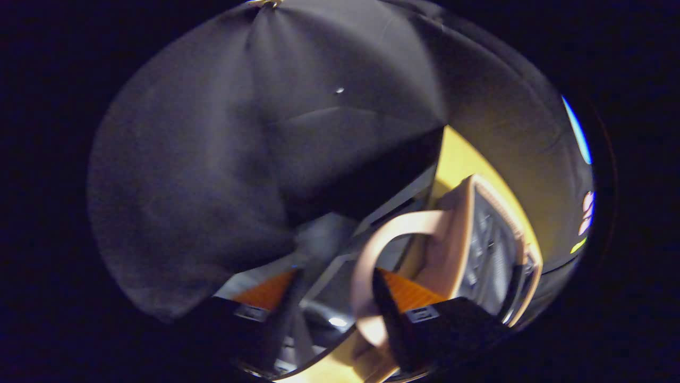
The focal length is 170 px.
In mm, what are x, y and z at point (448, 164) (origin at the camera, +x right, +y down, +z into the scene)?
(214, -71, 301)

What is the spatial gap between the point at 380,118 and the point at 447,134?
17.9 cm

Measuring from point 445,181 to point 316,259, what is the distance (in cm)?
70.9

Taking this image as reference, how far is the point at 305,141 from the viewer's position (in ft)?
1.094

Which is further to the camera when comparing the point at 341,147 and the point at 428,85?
the point at 341,147

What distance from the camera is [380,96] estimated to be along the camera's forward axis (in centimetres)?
27.9

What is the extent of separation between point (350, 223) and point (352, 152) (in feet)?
1.881

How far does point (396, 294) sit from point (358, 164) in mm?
403

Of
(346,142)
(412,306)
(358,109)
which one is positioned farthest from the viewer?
(346,142)

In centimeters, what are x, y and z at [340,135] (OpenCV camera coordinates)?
(-0.7, -14.7, 35.7)

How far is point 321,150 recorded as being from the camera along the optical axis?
1.227 ft

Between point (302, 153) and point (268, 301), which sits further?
point (302, 153)

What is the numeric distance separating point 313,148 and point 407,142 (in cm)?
24.4

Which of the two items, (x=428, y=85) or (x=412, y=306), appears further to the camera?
(x=428, y=85)

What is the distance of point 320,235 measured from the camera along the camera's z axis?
835 mm

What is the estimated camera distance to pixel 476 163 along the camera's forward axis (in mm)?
337

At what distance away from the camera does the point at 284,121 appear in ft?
0.875

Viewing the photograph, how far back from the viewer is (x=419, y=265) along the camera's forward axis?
0.576ft

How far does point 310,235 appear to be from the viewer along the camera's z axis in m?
0.821

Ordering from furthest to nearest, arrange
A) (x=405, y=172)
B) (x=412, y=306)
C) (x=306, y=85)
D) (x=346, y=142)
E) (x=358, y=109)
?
(x=405, y=172), (x=346, y=142), (x=358, y=109), (x=306, y=85), (x=412, y=306)

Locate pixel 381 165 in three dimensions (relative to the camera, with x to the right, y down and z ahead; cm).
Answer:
(10.9, -9.7, 48.9)

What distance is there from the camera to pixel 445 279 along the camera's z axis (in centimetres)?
12.3

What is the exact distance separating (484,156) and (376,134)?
310 mm
